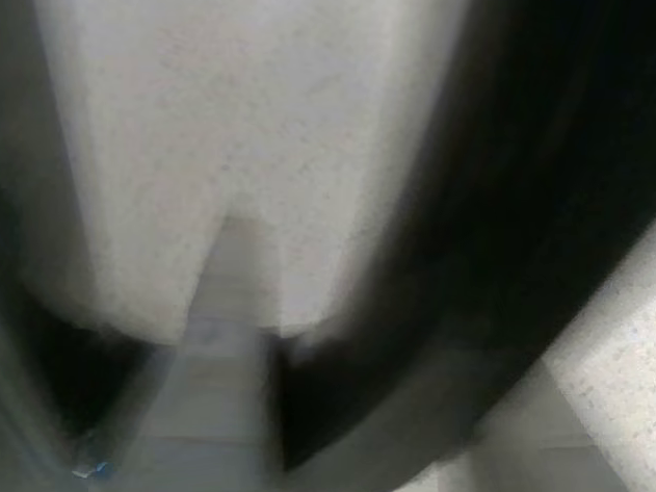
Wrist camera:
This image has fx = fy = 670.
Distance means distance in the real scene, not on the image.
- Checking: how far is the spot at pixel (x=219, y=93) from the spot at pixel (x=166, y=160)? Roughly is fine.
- I get 4 cm.
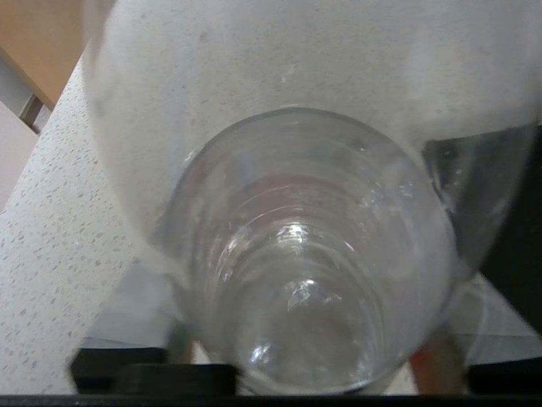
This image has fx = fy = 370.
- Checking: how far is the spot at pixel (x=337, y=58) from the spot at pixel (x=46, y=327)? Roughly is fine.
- I get 30 cm.
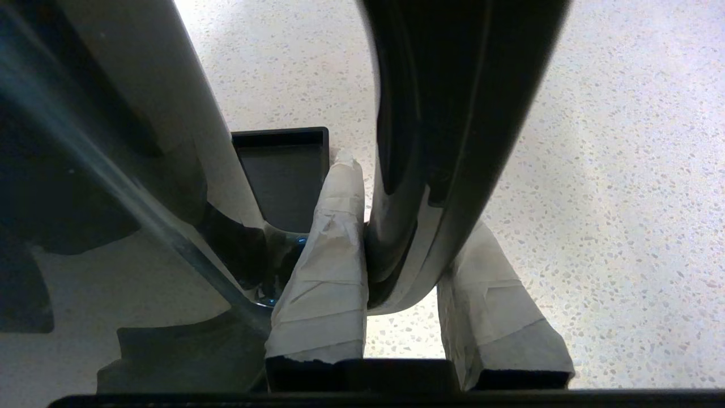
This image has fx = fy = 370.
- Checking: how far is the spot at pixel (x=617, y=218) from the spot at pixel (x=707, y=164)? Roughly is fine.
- I get 11 cm.
